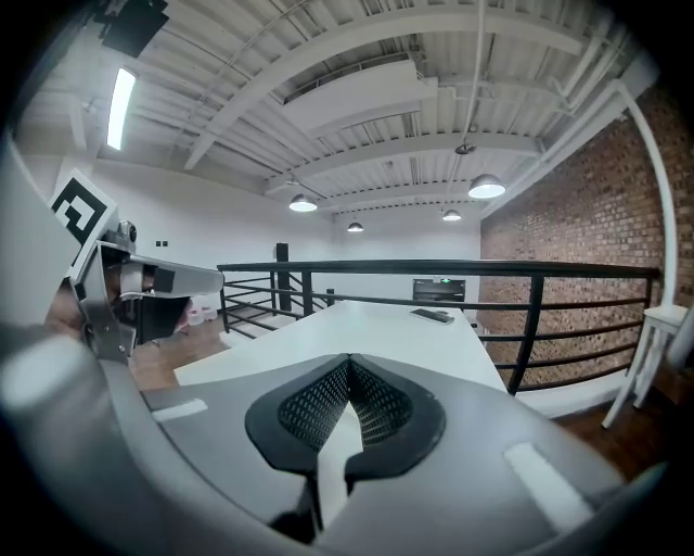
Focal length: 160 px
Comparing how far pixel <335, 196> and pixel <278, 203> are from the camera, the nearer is pixel <278, 203>.
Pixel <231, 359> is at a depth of 0.30 meters.
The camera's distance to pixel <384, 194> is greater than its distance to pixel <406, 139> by 2.20 meters.
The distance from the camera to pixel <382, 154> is 2.35 meters.
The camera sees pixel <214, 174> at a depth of 2.45 meters.
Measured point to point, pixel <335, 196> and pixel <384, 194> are 1.58 meters apart.
